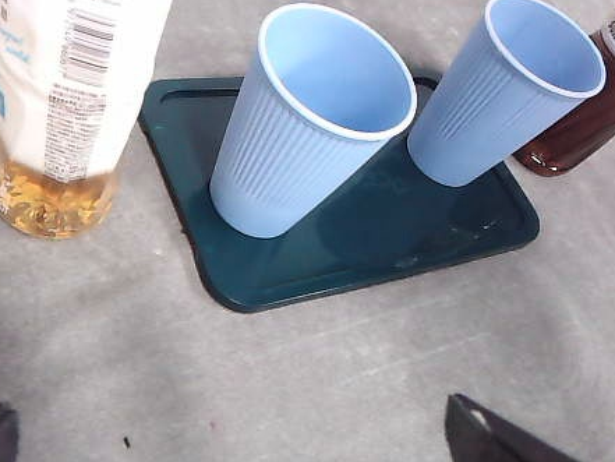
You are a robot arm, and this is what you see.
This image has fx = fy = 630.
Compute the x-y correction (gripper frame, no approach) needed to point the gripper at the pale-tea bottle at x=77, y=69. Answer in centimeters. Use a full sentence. The in-plane displacement from the gripper axis to the pale-tea bottle at x=77, y=69 amounts to 5.8 cm left and 5.7 cm up.
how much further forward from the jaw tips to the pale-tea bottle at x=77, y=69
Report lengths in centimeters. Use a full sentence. In the pointing direction, the distance still to close between the jaws and the pale-tea bottle at x=77, y=69 is 13.5 cm.
